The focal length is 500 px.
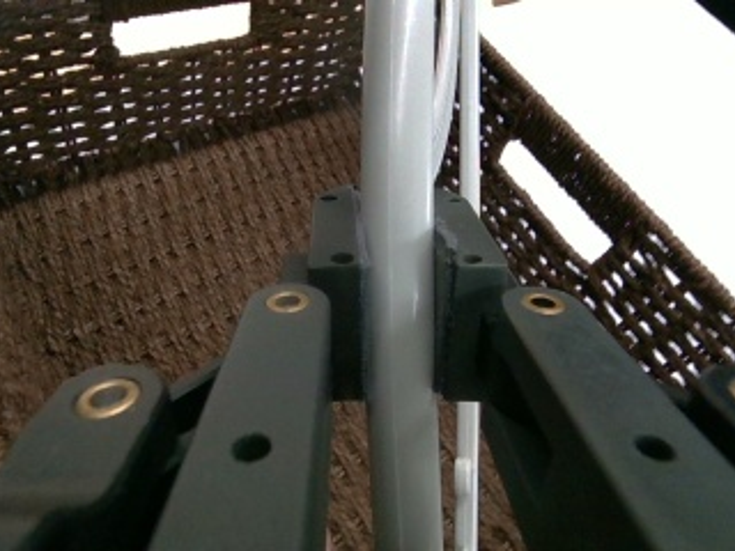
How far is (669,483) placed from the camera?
0.050m

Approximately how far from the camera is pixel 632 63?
1.732 ft

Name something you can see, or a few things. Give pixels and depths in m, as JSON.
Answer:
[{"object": "grey bar", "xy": [400, 230], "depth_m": 0.092}]

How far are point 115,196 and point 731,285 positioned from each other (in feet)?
1.489

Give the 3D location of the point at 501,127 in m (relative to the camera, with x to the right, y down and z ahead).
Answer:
(0.075, -0.083, 0.281)

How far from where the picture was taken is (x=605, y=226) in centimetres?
25.1

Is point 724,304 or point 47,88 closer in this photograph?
point 724,304

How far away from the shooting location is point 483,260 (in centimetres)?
8.7

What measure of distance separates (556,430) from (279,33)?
0.314 meters

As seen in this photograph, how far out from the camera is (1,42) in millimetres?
227

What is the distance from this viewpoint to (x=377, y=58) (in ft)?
0.297

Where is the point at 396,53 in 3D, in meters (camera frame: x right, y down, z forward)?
(0.005, -0.040, 0.090)

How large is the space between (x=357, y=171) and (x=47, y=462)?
0.318 metres

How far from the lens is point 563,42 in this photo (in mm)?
514

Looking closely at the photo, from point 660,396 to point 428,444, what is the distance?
0.045 metres

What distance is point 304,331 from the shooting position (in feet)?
0.241

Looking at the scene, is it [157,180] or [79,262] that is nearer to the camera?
[79,262]

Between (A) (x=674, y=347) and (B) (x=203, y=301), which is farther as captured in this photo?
(B) (x=203, y=301)
